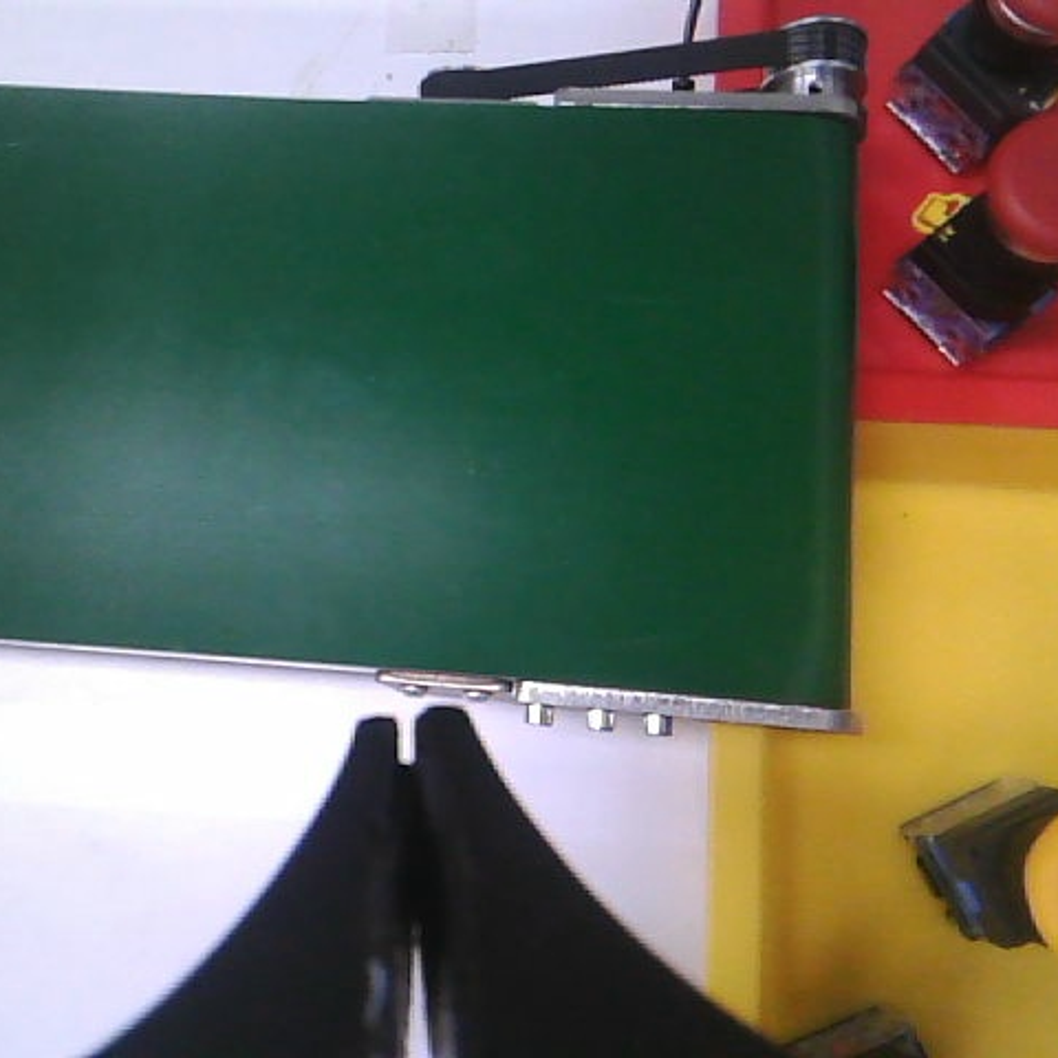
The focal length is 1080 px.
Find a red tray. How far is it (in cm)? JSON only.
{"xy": [1050, 375], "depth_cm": 32.6}
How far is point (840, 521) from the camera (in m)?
0.262
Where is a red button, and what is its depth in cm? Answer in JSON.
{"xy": [1054, 166], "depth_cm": 26.3}
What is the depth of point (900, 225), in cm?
34.1
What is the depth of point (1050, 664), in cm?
31.3
